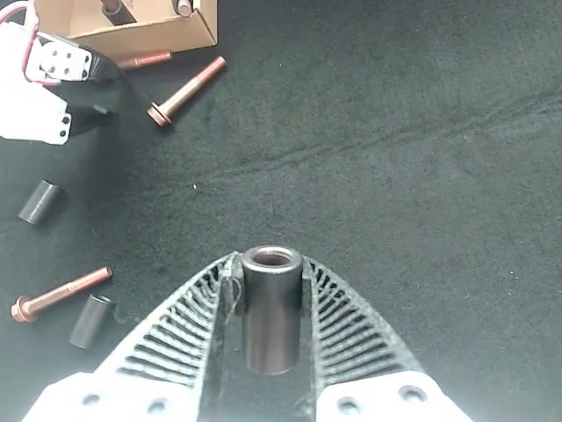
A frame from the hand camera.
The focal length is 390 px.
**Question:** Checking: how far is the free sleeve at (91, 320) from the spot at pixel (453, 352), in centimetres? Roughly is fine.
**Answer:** 23 cm

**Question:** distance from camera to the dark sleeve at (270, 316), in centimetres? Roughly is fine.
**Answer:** 12 cm

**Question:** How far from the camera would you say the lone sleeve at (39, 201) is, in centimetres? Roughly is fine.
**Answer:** 31 cm

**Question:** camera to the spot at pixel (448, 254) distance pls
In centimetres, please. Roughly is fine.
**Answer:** 25 cm

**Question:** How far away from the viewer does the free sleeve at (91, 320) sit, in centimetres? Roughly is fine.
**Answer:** 27 cm

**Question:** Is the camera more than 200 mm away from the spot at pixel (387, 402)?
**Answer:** no

